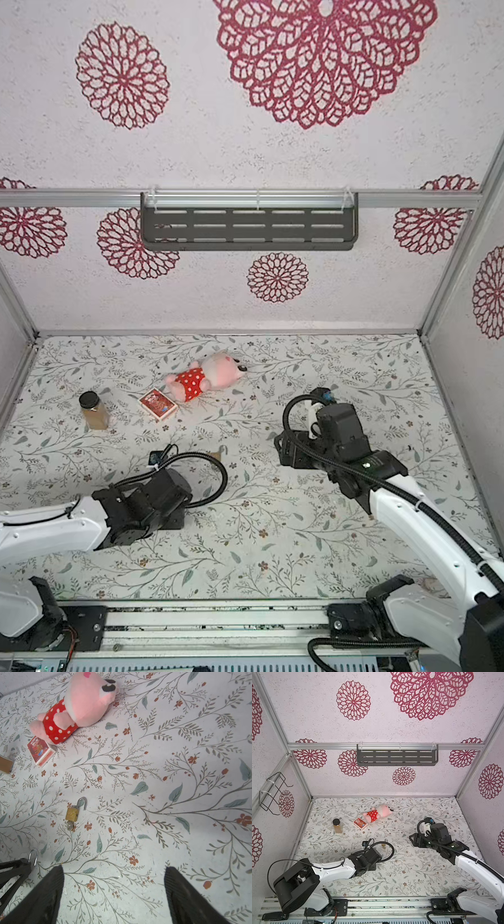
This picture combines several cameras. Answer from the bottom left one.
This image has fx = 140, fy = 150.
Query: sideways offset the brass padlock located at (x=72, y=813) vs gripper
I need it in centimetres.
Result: left: 8.5 cm
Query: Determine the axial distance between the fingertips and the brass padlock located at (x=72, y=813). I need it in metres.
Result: 0.182 m
